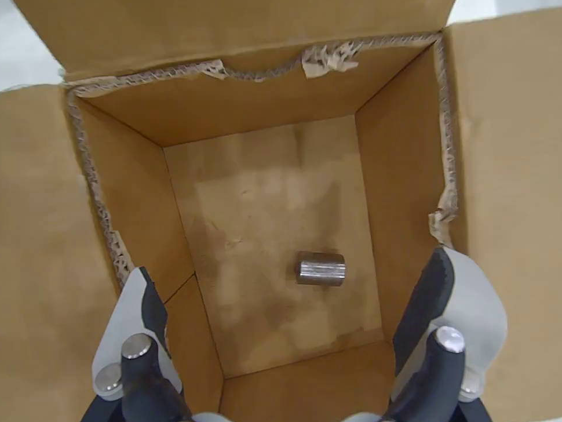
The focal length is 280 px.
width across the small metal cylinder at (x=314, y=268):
3.7 centimetres
